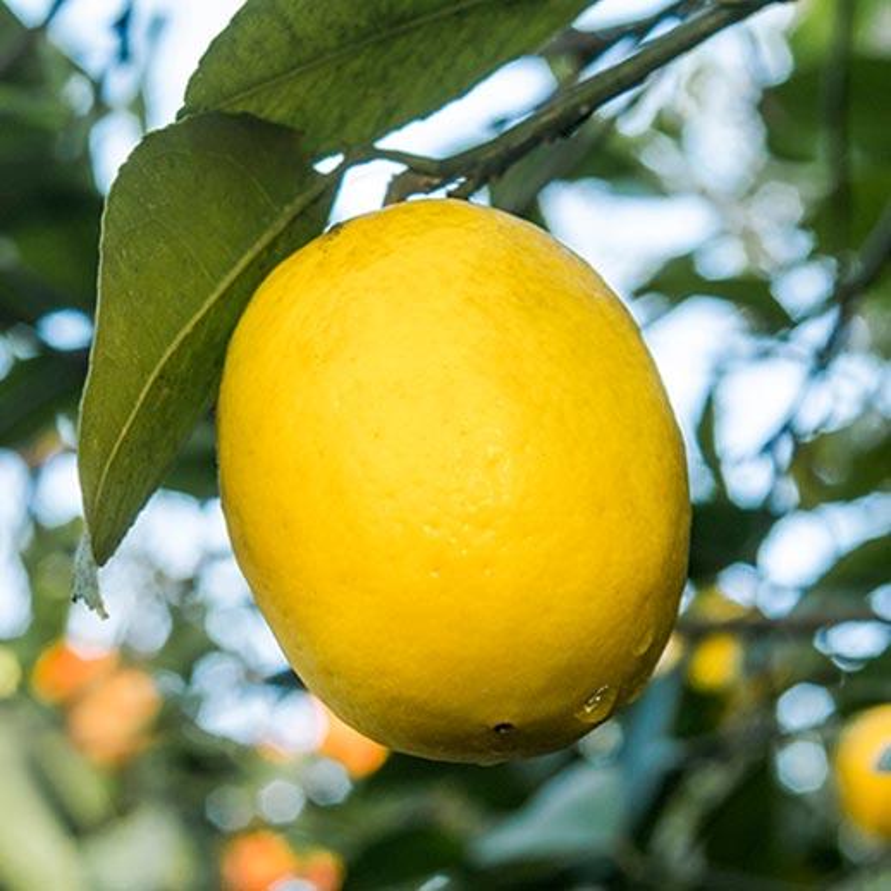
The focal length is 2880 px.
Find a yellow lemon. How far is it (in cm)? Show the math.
Pixel: (451, 484)
Edges: (374, 215), (534, 752)
Span in the image = √((534 - 374)² + (752 - 215)²) = 560 px
Actual span ≈ 7.6 cm
Depth = focal length · actual span / span in the image = 2880 · 7.6 / 560 = 39.1 cm
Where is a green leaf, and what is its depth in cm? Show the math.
Pixel: (179, 293)
Edges: (97, 561), (245, 117)
Span in the image = √((245 - 97)² + (561 - 117)²) = 468 px
Actual span ≈ 6.8 cm
Depth = focal length · actual span / span in the image = 2880 · 6.8 / 468 = 41.8 cm
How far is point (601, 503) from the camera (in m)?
0.391
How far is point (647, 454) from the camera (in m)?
0.397
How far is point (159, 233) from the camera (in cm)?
41.2
